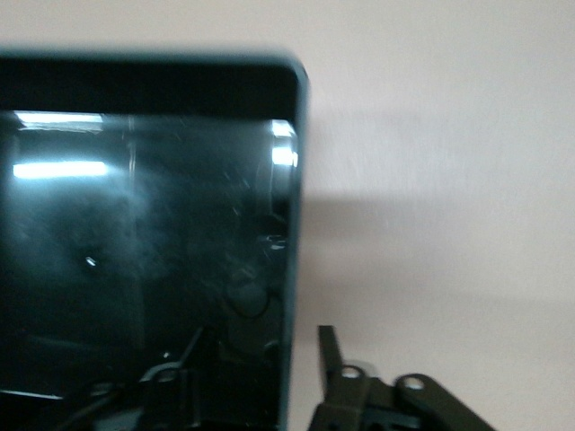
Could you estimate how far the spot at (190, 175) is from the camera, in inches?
around 9.3in
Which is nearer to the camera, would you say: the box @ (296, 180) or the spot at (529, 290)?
the box @ (296, 180)
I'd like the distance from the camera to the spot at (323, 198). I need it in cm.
around 24.7cm
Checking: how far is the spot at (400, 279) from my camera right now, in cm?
around 24.6cm
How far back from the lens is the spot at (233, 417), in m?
around 0.246m
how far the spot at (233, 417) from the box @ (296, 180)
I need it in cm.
around 18.7cm
